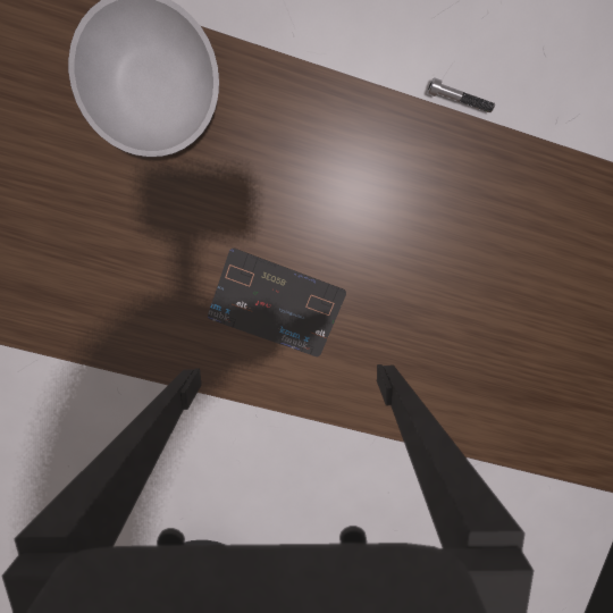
**Question:** To point the jaws dead-on at the bolt located at (459, 95), how much should they move horizontally and vertically in the gripper's frame? Round it. Tell me briefly.
**Answer:** 10 centimetres right and 13 centimetres up, then it's aligned.

**Question:** Looking down from my wrist, is the card located at (276, 302) off to my left?
**Answer:** Yes

**Question:** where's the surface at (6, 307) from the tool tip, lateral vertical and depth
Round it. Use a full sentence.
**Answer:** The surface at (6, 307) is 20 centimetres left, 0 centimetres up and 10 centimetres forward.

**Question:** whats the distance gripper tips -> the bowl located at (143, 75)
Round it. Tell me briefly.
**Answer:** 20 centimetres away.

**Question:** Straight-line distance, gripper fingertips to the surface at (467, 395)? Round it. Tell me briefly.
**Answer:** 19 centimetres.

**Question:** Horizontal and vertical move so the jaws point at the surface at (286, 422)? Round it. Tell me briefly.
**Answer:** It needs 1 centimetre left and 9 centimetres down.

